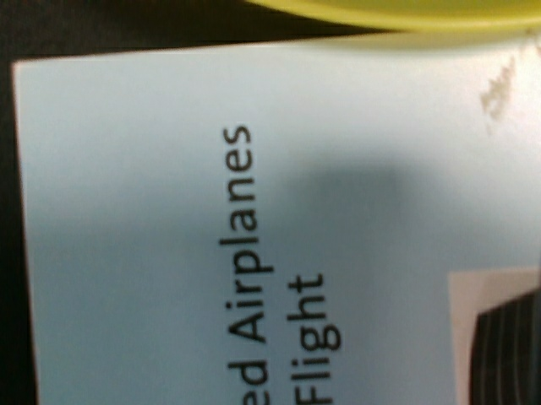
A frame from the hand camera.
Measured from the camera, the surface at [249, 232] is 8.1 centimetres away.
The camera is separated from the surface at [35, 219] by 8.2 centimetres.
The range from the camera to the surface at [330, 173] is 8.0 centimetres.
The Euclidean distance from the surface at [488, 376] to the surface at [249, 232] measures 4.3 centimetres.
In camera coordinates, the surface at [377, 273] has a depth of 8.0 centimetres.
